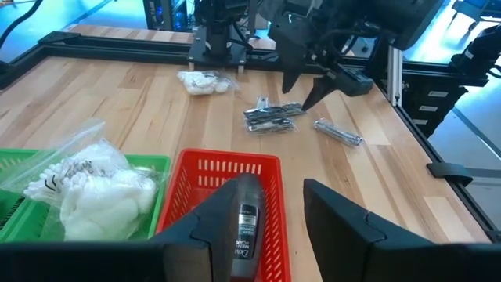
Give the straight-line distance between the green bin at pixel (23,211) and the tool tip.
approx 9.5 inches
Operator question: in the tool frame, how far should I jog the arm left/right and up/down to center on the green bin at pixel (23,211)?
8.3 inches to the left, 3.0 inches down
